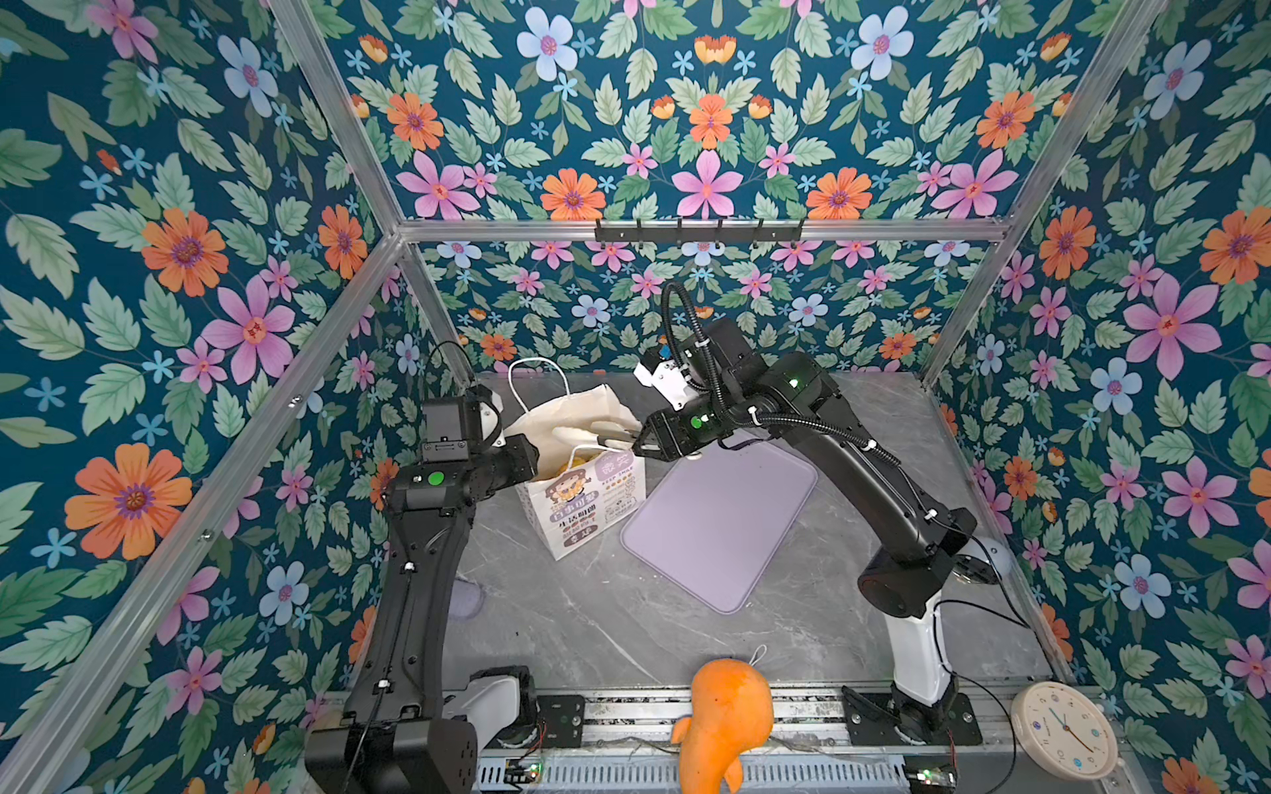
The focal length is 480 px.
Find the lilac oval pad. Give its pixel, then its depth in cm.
(467, 597), 85.9 cm
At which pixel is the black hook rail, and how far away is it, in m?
(640, 233), 0.936 m
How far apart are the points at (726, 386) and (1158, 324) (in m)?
0.647
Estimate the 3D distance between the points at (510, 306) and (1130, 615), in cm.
125.8
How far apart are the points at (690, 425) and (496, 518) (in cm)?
58.2
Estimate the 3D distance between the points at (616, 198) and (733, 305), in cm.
35.3
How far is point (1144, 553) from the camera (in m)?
0.717
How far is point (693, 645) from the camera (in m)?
0.836
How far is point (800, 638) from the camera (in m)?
0.838
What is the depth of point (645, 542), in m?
0.952
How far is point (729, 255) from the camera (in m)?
1.014
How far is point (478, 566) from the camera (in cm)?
92.7
